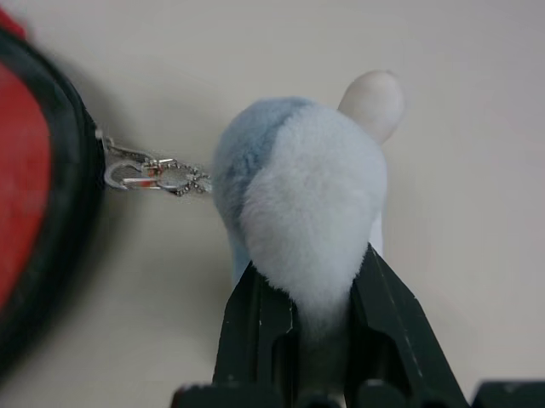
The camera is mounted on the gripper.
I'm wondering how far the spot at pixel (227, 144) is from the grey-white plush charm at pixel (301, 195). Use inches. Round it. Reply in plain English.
Approximately 1 in.
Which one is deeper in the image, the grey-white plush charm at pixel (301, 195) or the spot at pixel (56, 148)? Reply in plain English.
The farther one is the spot at pixel (56, 148).
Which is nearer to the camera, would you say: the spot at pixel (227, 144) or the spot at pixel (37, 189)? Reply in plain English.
I'd say the spot at pixel (227, 144).
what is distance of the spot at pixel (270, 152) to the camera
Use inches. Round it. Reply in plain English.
It's roughly 3 in from the lens.
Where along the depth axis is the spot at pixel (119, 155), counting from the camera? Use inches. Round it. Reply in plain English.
Close to 6 in.
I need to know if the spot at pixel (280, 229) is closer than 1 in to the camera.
No.
